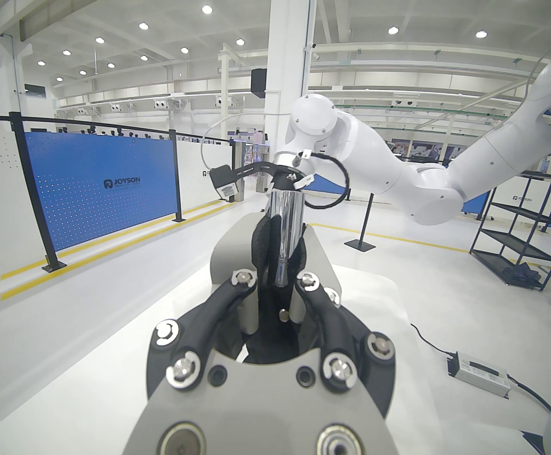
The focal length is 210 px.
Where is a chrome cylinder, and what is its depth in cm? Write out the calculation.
Location: (286, 203)
Opposite edges: (280, 287), (288, 190)
Apparent size = √((288 − 280)² + (287 − 190)²) = 97 px
Real size ≈ 4.9 cm
Distance from the camera = focal length × real size / apparent size = 210 × 4.9 / 97 = 10.6 cm
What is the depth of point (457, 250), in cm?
251.4
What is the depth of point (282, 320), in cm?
11.1
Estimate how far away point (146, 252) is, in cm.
203.0
